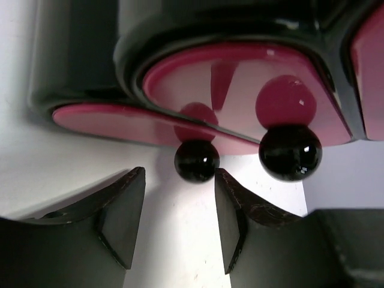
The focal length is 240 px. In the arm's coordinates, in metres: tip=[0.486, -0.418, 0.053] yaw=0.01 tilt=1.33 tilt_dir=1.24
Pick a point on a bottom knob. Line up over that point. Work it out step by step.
Bottom knob: at (197, 161)
Where the gripper would land: (178, 172)
Error right in the picture ≈ 0.002 m
Error up in the picture ≈ 0.007 m
Picture right, in the arm's axes = (cos(yaw), sin(yaw)) = (cos(0.01), sin(0.01)) = (1.000, 0.010)
Picture up, in the arm's axes = (-sin(yaw), cos(yaw)) = (-0.010, 1.000)
Move = error right · picture right + error up · picture up = 0.002 · (1.000, 0.010) + 0.007 · (-0.010, 1.000) = (0.002, 0.007) m
Goal = tip + move = (0.486, -0.418) + (0.002, 0.007) = (0.488, -0.411) m
Distance to move = √(0.002² + 0.007²) = 0.007 m
Lined up before the move (within 0.02 m)? 0.007 < 0.02, so yes
